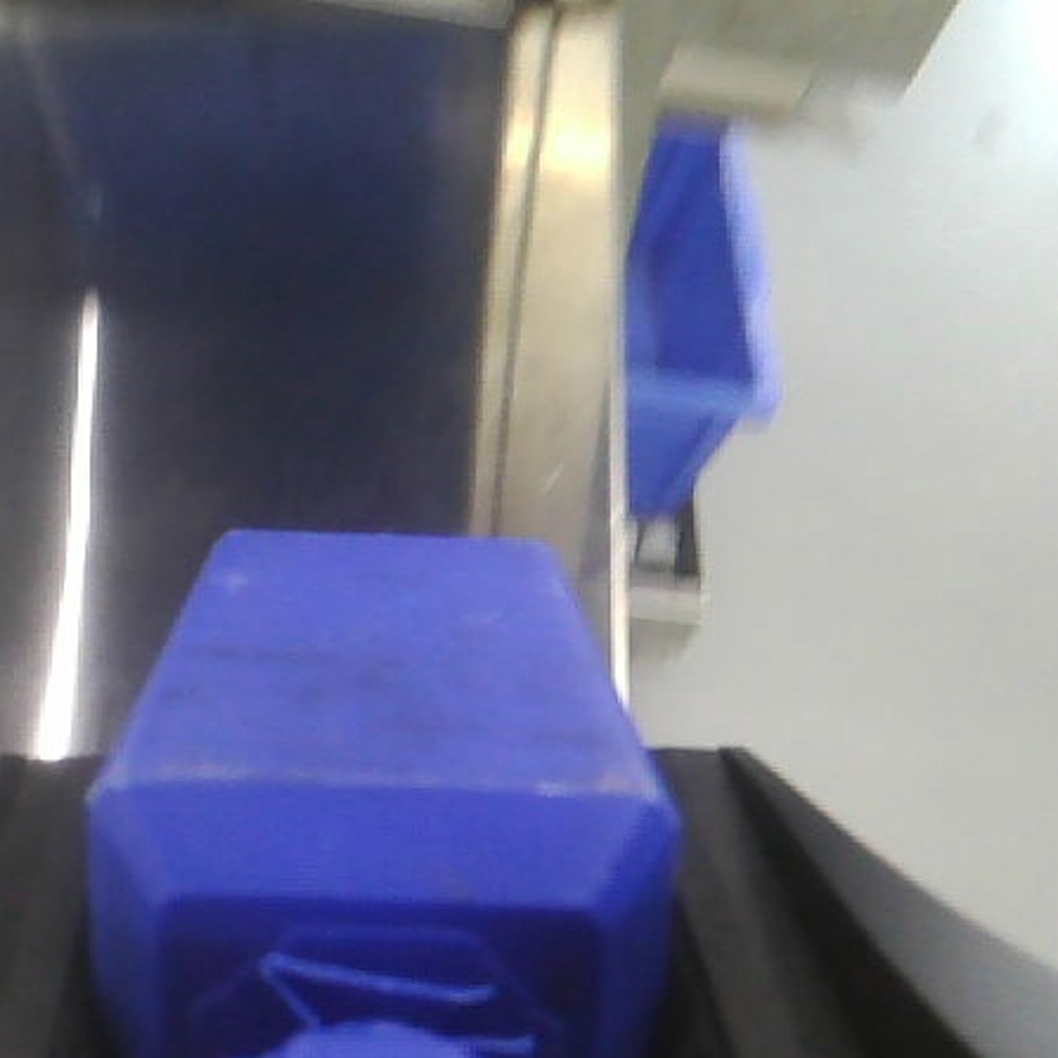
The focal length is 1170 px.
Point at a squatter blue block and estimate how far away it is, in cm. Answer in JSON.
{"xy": [382, 801], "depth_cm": 7.9}
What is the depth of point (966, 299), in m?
1.61
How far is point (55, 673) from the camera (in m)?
0.31
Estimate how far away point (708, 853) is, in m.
0.09
